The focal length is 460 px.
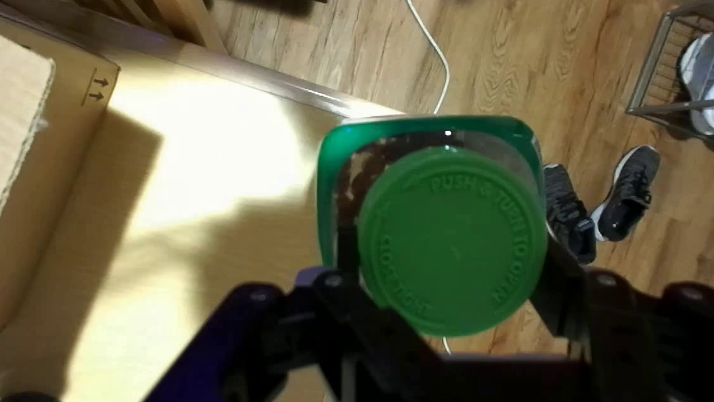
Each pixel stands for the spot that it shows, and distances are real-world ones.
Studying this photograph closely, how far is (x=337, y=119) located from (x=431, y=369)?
1.438ft

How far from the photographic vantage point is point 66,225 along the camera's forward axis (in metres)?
0.480

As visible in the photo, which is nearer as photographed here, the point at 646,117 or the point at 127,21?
the point at 127,21

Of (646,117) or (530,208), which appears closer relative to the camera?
(530,208)

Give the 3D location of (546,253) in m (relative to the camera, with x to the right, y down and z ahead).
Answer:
(0.059, 0.016, 0.144)

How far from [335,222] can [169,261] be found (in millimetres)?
388

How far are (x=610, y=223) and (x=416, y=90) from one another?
27.88 inches

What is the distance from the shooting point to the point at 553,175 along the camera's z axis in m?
1.389

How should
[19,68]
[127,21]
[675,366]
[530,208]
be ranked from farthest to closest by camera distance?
1. [127,21]
2. [19,68]
3. [530,208]
4. [675,366]

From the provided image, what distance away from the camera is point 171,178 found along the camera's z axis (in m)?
0.488

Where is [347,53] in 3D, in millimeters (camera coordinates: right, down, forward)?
(-28, -411, 1289)

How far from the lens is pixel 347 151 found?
0.172 metres

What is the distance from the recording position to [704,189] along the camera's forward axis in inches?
59.21

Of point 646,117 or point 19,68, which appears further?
point 646,117

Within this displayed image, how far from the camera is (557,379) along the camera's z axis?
9.1cm

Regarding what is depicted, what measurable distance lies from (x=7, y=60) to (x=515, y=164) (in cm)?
24.6

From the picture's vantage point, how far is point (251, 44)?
125.6 centimetres

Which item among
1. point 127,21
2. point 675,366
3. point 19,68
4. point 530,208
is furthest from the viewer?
point 127,21

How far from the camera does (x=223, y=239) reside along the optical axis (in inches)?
19.77

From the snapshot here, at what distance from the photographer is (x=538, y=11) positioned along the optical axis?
1348 millimetres

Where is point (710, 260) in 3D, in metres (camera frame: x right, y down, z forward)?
(1.162, 0.194, 1.538)

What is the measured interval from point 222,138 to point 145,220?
119 mm

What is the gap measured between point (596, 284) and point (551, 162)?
1406 millimetres
